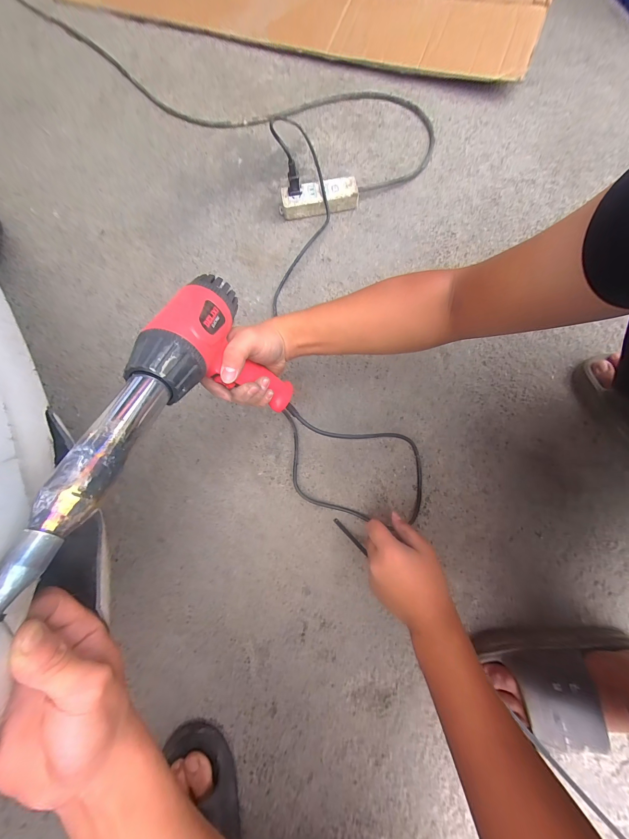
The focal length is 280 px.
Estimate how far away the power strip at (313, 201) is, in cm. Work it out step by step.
Opposite edges: (280, 205), (358, 191)
Physical size ≈ 16.5 cm
Size in the image = √((358 − 280)² + (205 − 191)²) = 79 px
Distance from the camera = focal length × physical size / size in the image = 280 × 16.5 / 79 = 58.5 cm
